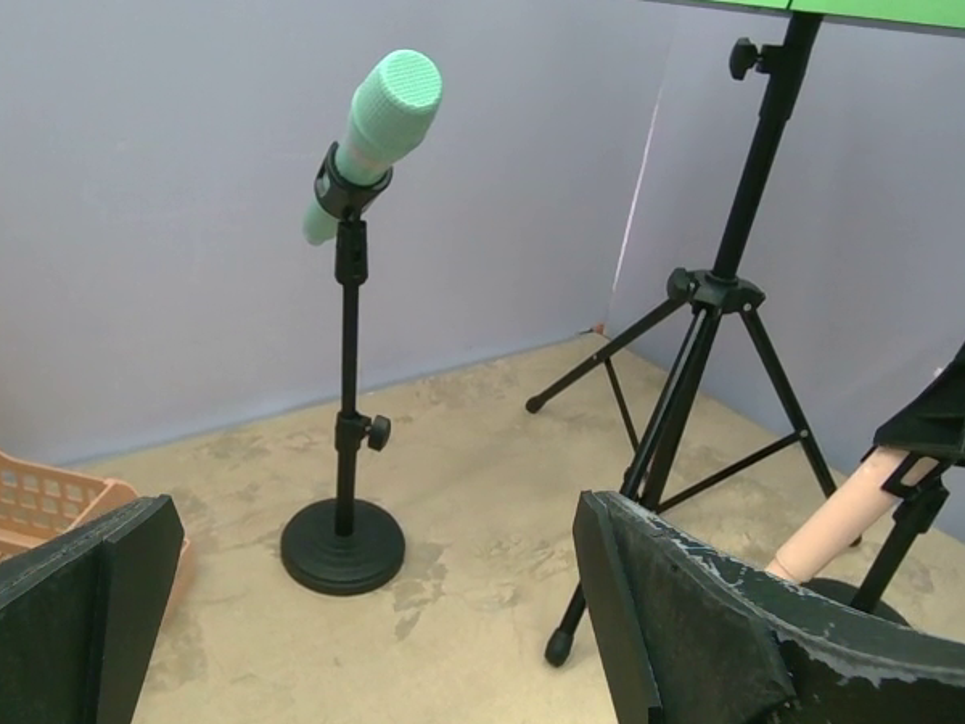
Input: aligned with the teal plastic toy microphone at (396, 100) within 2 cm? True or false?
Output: False
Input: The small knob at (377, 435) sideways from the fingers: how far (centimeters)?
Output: Left: 2.1 cm
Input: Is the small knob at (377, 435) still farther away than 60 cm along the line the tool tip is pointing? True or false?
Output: False
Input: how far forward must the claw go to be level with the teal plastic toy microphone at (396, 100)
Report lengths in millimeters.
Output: 268 mm
